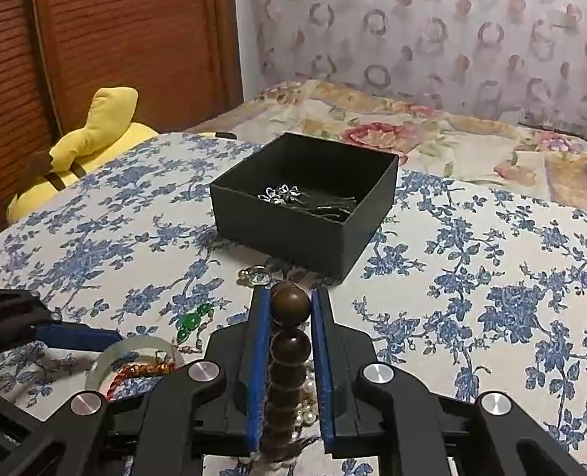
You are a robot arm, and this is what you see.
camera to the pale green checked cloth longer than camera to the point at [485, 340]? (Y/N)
Pale green checked cloth not found
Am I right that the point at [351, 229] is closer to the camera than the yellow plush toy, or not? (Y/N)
Y
